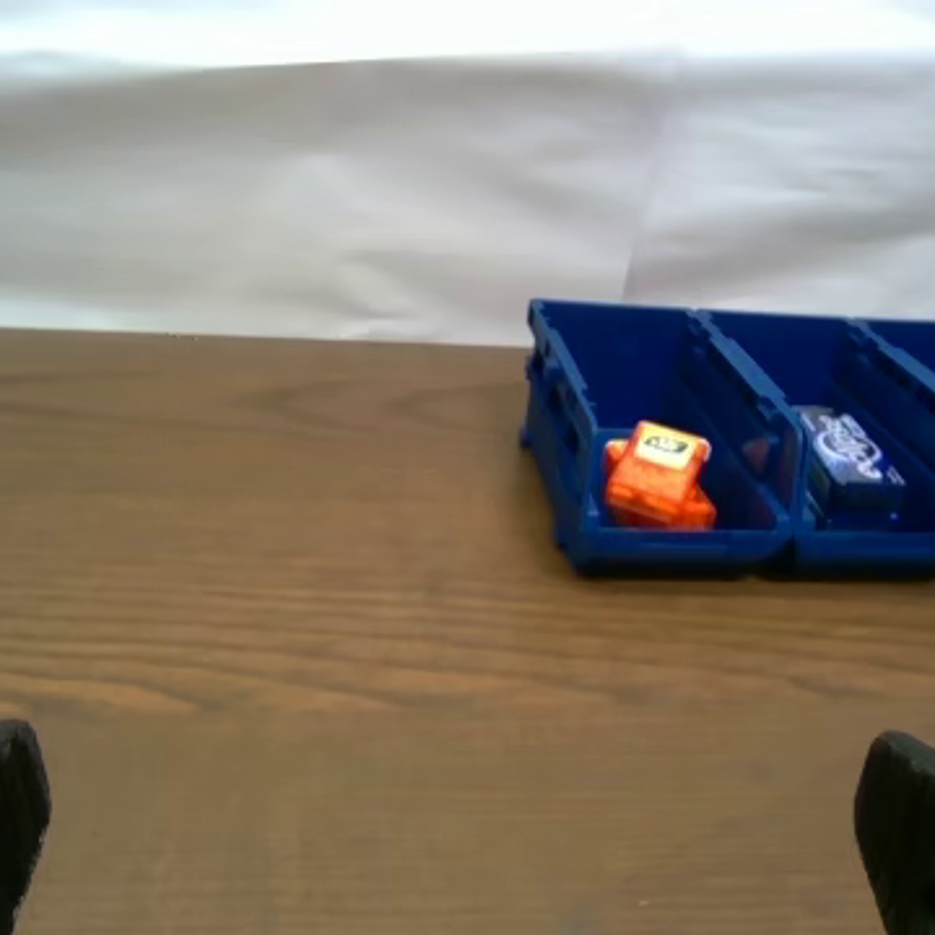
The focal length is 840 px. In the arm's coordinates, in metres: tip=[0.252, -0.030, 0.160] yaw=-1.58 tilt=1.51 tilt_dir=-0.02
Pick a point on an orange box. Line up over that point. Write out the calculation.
Orange box: pixel (650, 492)
Where the gripper would land: below the picture
Error right in the picture ≈ 0.095 m
Error up in the picture ≈ 0.277 m
Picture right, in the arm's axes = (cos(yaw), sin(yaw)) = (cos(-1.58), sin(-1.58)) = (-0.009, -1.000)
Picture up, in the arm's axes = (-sin(yaw), cos(yaw)) = (1.000, -0.009)
Move = error right × picture right + error up × picture up = 0.095 × (-0.009, -1.000) + 0.277 × (1.000, -0.009) = (0.276, -0.097) m
New position = tip + move = (0.252, -0.030) + (0.276, -0.097) = (0.528, -0.127) m
Length of the move = √(0.276² + (-0.097)²) = 0.293 m
Lined up before the move (within 0.02 m)? 0.293 ≥ 0.02, so no
